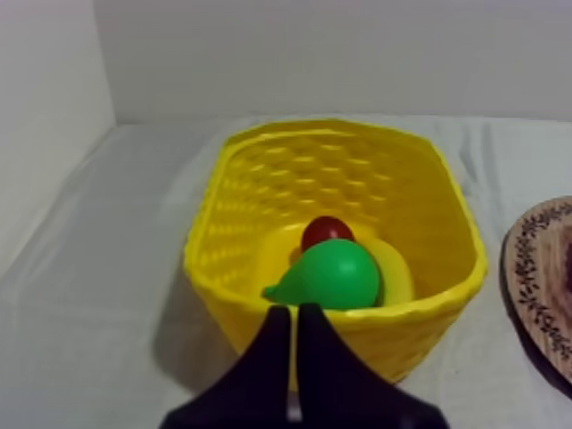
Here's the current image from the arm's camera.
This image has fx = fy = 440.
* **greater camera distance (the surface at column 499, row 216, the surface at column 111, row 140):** the surface at column 111, row 140
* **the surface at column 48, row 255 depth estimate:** 46 centimeters
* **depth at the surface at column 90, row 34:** 63 centimeters
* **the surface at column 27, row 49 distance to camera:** 47 centimeters
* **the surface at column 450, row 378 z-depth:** 31 centimeters
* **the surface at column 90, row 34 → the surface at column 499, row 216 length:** 66 centimeters
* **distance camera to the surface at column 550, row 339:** 31 centimeters
